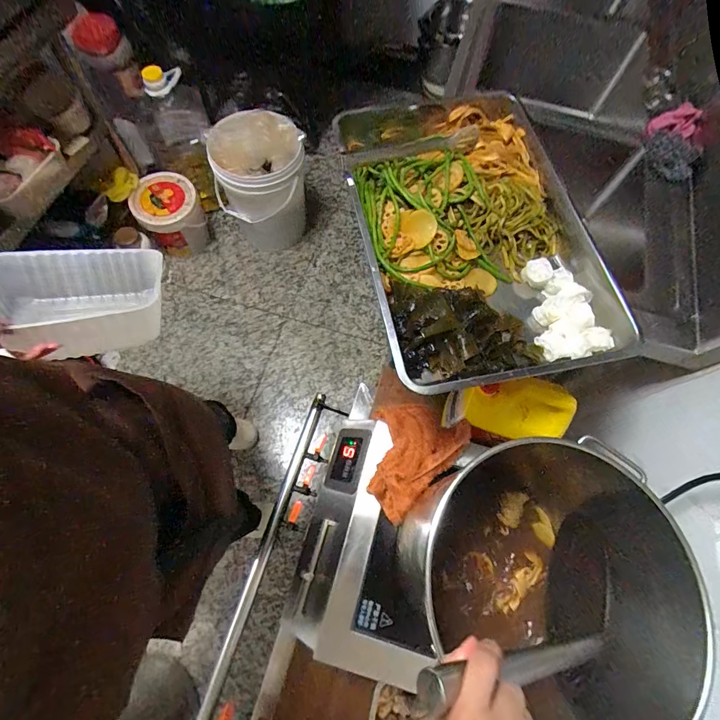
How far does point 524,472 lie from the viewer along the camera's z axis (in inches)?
25.63

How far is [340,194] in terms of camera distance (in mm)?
1736

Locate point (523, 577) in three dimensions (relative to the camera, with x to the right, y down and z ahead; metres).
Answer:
(0.263, 0.351, 0.601)

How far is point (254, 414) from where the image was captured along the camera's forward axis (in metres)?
1.36

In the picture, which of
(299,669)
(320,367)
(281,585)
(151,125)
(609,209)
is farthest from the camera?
(151,125)

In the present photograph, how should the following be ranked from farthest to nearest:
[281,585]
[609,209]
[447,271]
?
[281,585]
[609,209]
[447,271]

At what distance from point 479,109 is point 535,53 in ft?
1.73

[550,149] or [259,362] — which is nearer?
[550,149]

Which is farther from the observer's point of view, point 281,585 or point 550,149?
point 281,585

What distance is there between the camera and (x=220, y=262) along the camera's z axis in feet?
5.23

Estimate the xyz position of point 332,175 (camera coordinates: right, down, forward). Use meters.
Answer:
(-0.131, -0.889, 1.793)

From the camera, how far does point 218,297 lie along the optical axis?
153.6 centimetres

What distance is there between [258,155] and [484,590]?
1.58m

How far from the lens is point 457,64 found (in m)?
0.95

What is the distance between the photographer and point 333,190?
5.740ft

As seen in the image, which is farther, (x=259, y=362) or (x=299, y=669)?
(x=259, y=362)

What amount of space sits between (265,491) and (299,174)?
1.11 metres

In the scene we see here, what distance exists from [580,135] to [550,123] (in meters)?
0.10

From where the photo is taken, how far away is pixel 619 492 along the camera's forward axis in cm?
59.9

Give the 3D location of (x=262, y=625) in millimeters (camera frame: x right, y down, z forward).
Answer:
(-293, 794, 1117)

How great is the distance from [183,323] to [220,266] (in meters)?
0.29

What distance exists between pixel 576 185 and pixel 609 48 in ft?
1.43

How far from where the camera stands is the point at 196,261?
5.151ft
